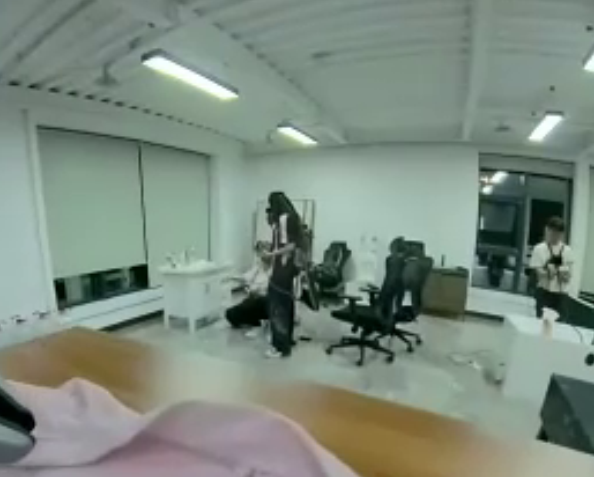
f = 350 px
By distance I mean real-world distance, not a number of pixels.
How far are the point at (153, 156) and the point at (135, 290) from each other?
2.07 metres
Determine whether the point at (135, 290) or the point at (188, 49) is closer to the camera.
the point at (188, 49)
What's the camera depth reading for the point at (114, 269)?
4.28 metres
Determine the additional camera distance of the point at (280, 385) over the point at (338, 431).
0.09 metres
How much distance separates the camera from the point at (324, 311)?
5.44 metres
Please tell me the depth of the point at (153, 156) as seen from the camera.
5.15 metres
